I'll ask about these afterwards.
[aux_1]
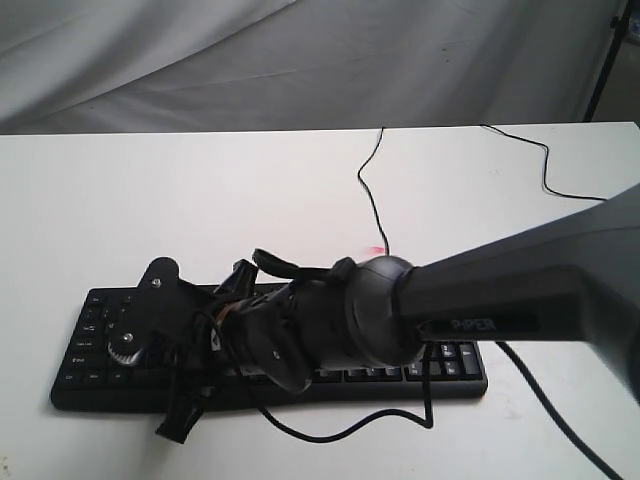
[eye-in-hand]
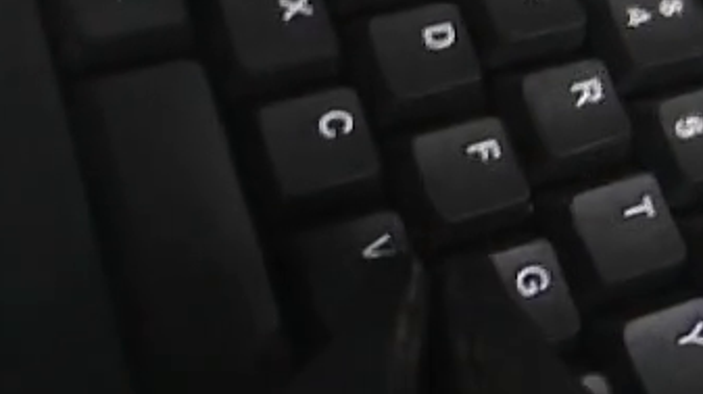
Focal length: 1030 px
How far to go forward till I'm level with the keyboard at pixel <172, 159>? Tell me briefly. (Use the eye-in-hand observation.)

0.9 in from the fingertips.

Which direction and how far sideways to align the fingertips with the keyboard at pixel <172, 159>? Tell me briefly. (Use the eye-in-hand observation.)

Roughly 1.3 in to the left for the keyboard at pixel <172, 159>.

